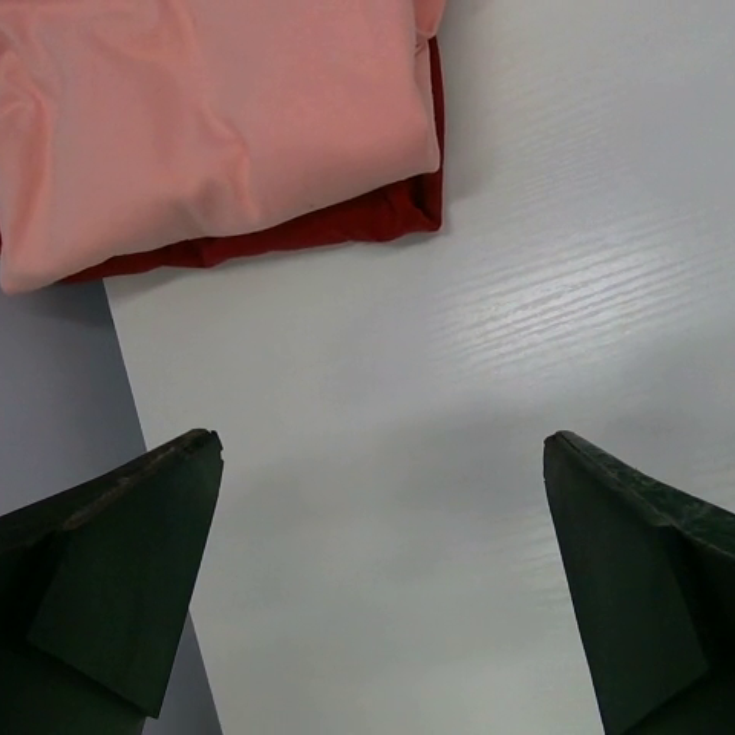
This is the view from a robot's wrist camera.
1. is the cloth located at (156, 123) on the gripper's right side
No
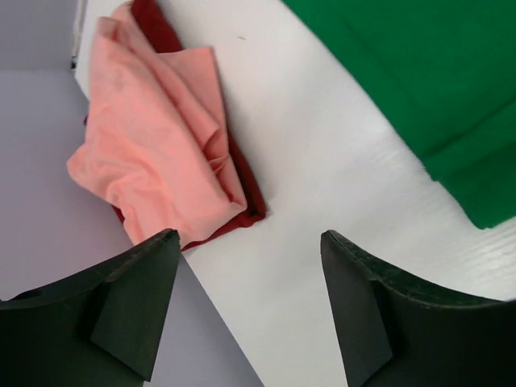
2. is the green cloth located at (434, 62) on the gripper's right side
Yes
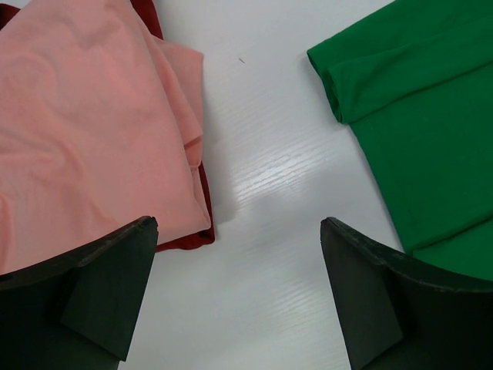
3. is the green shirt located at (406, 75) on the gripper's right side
Yes
